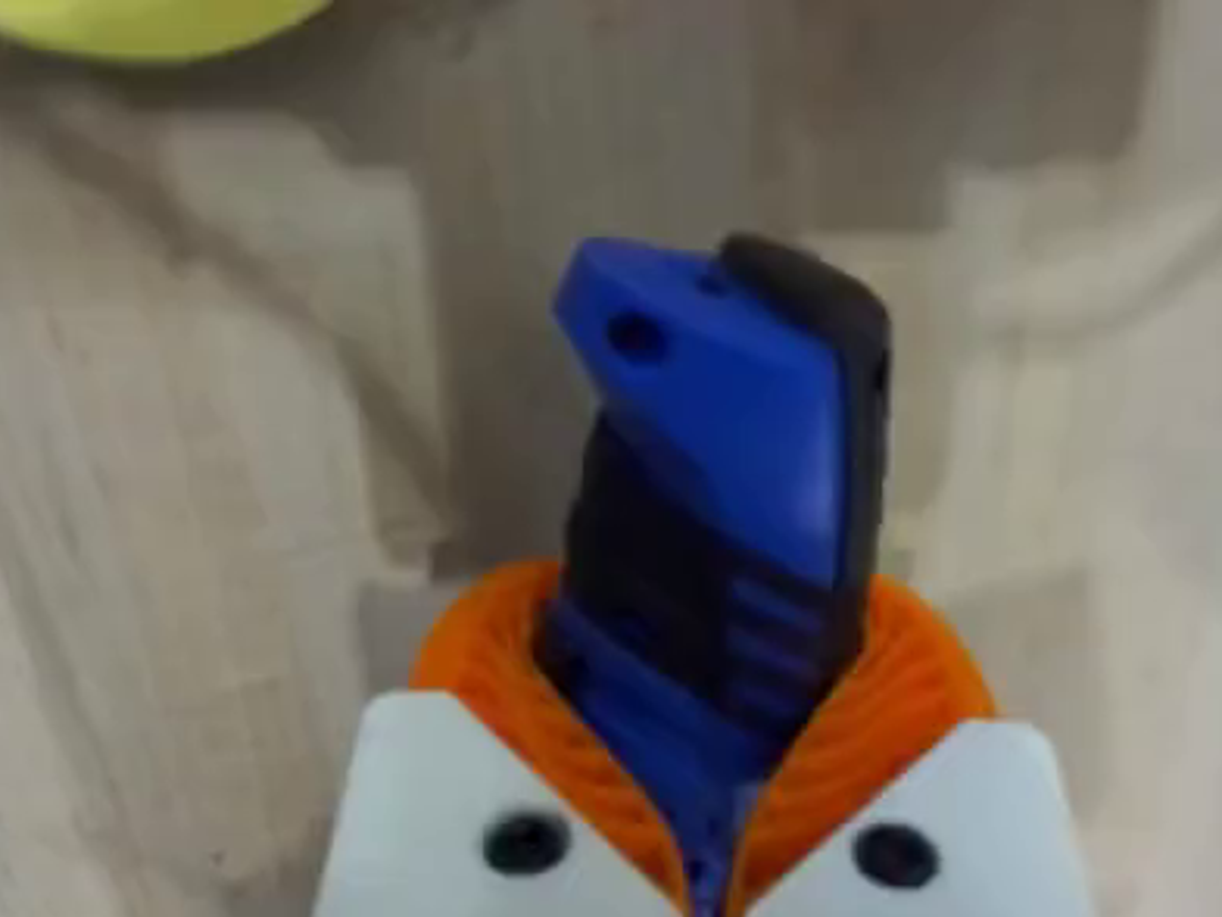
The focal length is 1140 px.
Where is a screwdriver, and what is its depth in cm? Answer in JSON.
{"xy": [721, 469], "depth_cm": 15.3}
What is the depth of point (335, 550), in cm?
20.6
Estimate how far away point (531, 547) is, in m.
0.211
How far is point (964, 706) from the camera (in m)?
0.150
